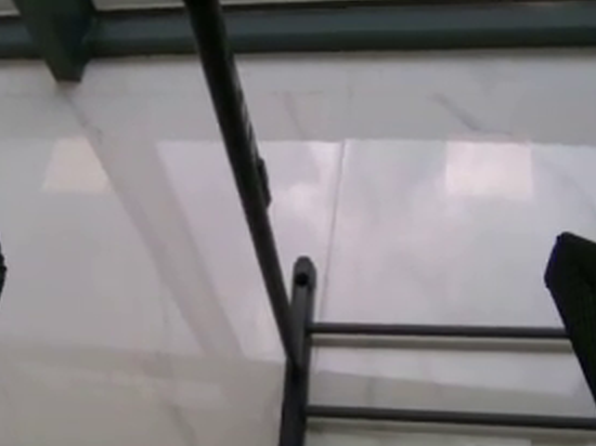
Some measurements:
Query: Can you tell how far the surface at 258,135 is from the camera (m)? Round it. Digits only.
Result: 1.37
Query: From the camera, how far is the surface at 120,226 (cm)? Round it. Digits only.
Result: 130
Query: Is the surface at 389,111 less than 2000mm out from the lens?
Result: yep
